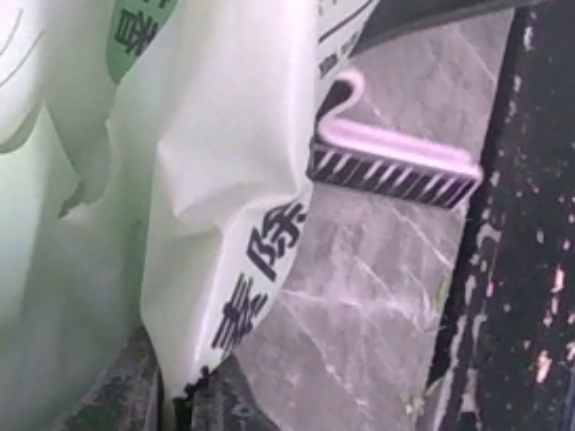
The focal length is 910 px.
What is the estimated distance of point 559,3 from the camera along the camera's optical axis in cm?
37.1

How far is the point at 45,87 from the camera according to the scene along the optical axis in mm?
133

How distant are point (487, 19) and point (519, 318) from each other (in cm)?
11.2

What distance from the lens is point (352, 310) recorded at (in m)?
0.30

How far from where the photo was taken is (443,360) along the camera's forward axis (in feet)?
1.04

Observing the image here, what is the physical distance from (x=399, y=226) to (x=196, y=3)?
207 millimetres

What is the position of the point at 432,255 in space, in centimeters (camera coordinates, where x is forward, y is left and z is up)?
(32.1, -5.0, -1.4)

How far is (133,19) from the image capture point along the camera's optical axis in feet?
0.44

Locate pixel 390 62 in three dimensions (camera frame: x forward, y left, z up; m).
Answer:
(0.320, -0.035, 0.053)

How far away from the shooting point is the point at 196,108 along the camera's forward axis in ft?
0.38

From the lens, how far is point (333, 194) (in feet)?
0.99

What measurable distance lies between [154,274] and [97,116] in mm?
32

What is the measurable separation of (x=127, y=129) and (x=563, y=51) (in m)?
0.28

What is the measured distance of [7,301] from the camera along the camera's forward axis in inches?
5.08

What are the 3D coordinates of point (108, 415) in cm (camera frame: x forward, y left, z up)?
(10.3, 2.1, -2.3)

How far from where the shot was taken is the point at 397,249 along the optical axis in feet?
1.03
